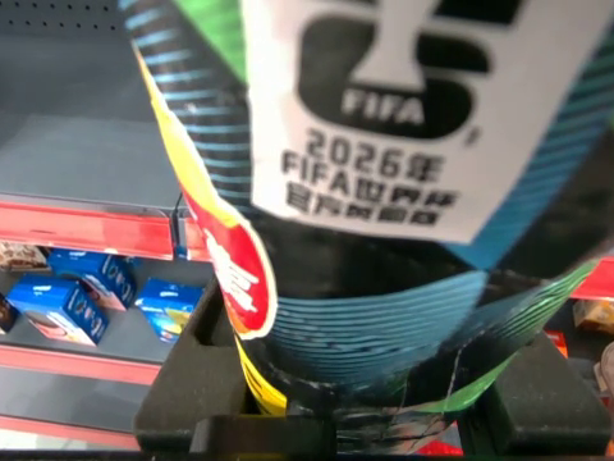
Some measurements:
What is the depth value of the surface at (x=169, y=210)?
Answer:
About 39.6 centimetres
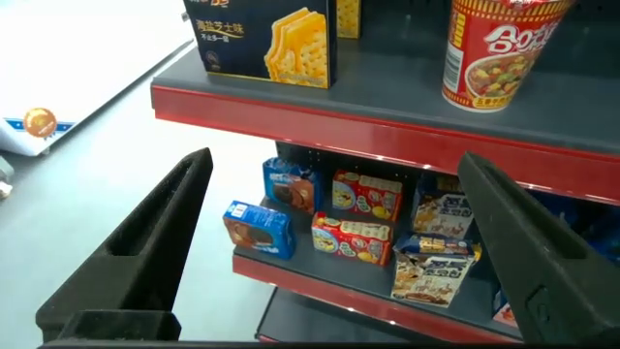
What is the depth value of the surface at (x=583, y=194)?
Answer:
About 27.4 centimetres
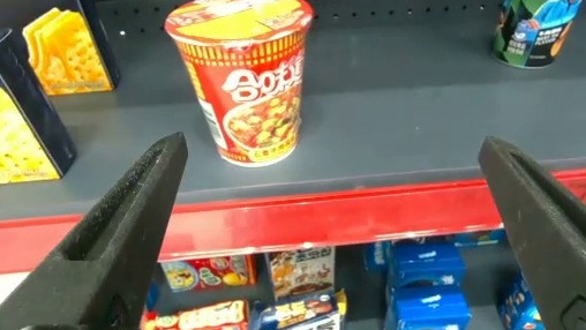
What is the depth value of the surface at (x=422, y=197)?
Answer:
About 27.1 centimetres
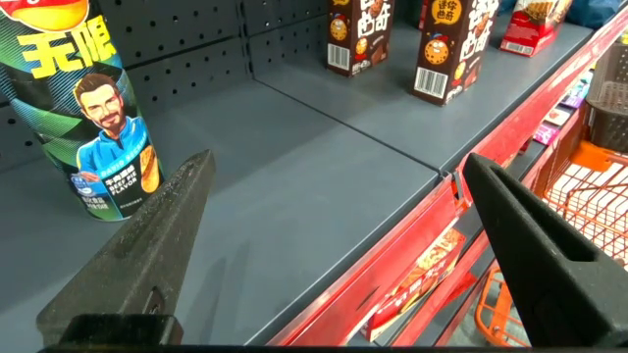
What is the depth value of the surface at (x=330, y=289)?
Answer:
About 19.3 centimetres
